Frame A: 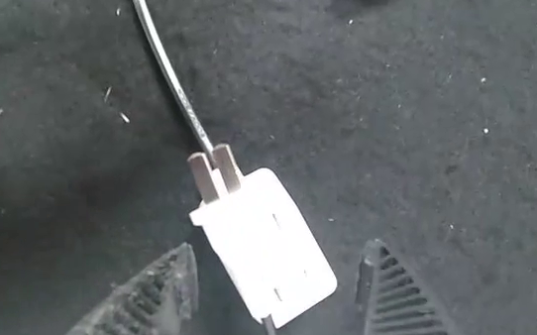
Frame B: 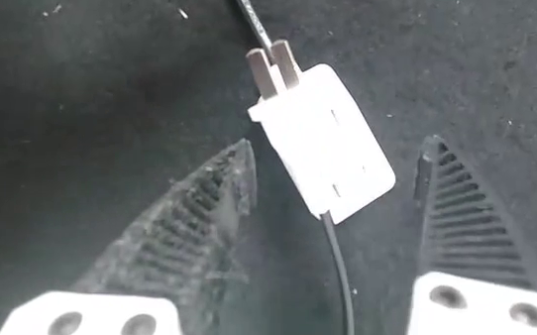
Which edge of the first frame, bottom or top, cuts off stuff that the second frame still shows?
bottom
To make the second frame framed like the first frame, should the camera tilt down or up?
up
